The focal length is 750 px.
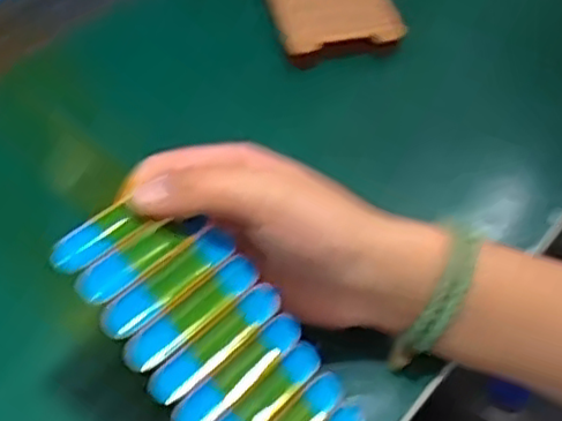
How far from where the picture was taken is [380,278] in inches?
12.63

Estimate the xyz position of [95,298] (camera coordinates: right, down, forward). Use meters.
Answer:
(-0.071, 0.034, 0.285)

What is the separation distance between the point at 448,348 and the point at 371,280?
0.181 ft

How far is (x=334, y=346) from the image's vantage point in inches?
14.30

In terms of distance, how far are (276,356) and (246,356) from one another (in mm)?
13

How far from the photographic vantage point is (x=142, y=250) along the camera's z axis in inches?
11.73

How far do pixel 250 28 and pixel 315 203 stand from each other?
35.5 centimetres

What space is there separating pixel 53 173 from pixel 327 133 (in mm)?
460

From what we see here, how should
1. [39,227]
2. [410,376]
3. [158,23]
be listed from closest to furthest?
1. [410,376]
2. [39,227]
3. [158,23]

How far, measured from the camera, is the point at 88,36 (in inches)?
26.05

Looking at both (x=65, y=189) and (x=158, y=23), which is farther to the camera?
(x=158, y=23)

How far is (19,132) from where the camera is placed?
455 mm

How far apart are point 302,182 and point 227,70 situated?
41.3 cm

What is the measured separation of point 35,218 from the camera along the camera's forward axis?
18.02 inches

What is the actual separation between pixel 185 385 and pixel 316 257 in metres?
0.074

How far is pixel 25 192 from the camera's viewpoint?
455 mm

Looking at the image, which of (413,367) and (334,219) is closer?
(334,219)

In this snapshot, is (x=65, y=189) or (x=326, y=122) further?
(x=326, y=122)

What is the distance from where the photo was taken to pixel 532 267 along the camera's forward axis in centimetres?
34.9

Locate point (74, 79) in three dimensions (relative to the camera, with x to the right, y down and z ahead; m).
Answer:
(-0.199, -0.127, 0.715)

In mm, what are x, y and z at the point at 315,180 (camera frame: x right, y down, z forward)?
(15, -13, 325)

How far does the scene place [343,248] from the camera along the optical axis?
1.014ft

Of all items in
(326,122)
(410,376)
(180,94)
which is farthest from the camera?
(326,122)
